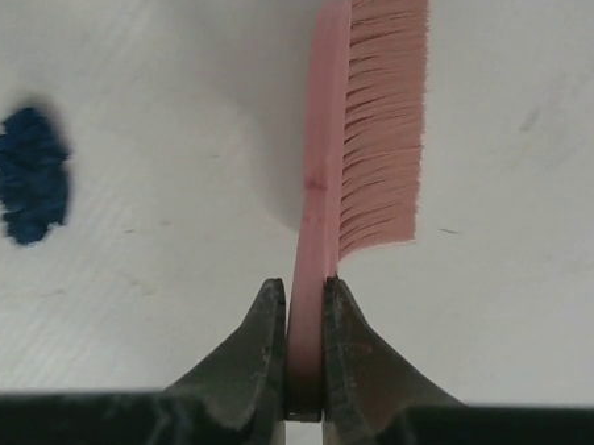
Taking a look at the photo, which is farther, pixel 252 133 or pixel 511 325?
pixel 511 325

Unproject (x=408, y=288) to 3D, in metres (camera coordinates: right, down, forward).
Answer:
(0.061, 0.036, 0.310)

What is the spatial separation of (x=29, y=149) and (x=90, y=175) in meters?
0.026

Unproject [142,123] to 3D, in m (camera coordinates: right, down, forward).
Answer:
(-0.066, -0.043, 0.247)

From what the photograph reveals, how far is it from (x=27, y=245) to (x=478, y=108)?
0.722 feet

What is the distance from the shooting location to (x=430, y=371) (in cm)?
34.1

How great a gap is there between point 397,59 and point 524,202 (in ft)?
0.374

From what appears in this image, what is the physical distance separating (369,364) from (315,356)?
2.4 cm

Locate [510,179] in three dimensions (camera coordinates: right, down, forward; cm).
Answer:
(10.9, -2.2, 28.8)

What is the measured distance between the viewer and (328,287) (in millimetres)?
132

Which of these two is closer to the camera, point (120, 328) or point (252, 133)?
point (252, 133)

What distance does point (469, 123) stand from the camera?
269 mm

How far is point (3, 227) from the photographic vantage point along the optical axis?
0.848ft

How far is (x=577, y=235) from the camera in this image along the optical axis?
0.311 meters

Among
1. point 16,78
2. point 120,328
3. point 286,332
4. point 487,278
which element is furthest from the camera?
point 487,278

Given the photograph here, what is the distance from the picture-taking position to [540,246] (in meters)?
0.311

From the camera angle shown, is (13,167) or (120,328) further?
(120,328)

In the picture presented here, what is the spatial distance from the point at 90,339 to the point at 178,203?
9.0 centimetres

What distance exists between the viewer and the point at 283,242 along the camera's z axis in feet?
0.935

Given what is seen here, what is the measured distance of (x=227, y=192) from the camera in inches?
10.53

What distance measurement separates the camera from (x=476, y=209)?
293 millimetres

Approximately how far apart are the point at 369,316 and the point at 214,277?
0.294 feet

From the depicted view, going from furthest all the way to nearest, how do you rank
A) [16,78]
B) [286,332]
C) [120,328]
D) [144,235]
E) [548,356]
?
1. [548,356]
2. [120,328]
3. [144,235]
4. [16,78]
5. [286,332]
